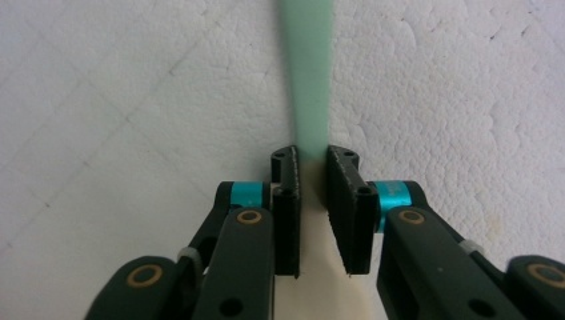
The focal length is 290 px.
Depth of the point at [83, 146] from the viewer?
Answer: About 10.9 cm
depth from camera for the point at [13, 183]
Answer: About 11.2 cm
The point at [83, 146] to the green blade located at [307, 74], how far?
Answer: About 8.8 cm
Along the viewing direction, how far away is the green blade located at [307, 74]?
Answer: About 10.3 cm
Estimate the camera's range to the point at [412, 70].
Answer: About 10.3 cm
